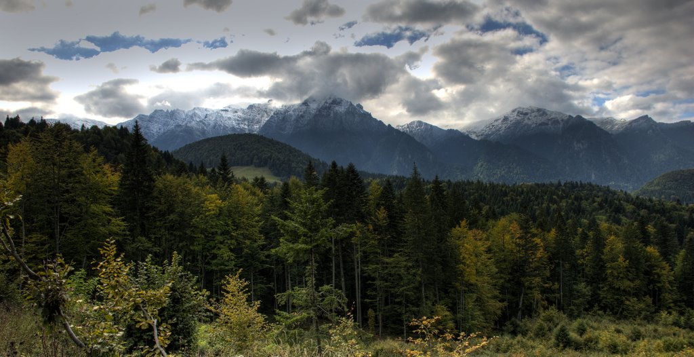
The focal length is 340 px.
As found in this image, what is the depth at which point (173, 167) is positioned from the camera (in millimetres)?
77500

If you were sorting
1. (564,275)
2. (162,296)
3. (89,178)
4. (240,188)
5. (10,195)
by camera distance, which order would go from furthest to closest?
(564,275) > (240,188) > (89,178) > (162,296) > (10,195)

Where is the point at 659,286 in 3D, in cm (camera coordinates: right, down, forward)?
(5383, 1853, 5856)

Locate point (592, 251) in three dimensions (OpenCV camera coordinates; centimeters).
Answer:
(4336, 1289, 6009)

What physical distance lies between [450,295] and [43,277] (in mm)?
43494

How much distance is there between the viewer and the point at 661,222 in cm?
6944

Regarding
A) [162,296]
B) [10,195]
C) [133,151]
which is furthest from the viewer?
[133,151]

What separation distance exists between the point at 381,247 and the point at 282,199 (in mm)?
13757

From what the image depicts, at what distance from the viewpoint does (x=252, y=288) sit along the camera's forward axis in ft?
130

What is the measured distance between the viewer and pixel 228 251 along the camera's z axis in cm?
3634

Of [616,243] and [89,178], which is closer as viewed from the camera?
[89,178]

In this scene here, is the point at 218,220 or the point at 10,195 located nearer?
the point at 10,195

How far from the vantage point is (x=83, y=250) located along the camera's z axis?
27922 millimetres

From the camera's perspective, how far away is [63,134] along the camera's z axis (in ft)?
92.4

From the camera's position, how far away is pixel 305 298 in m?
21.6

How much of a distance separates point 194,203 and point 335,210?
1483 cm

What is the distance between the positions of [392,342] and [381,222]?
42.2 feet

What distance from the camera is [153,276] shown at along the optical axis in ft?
37.4

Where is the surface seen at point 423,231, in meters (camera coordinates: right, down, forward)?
(8.25, 5.70, 36.41)

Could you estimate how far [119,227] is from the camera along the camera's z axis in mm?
30328

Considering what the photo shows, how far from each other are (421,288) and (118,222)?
98.9ft

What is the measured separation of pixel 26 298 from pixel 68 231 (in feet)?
106
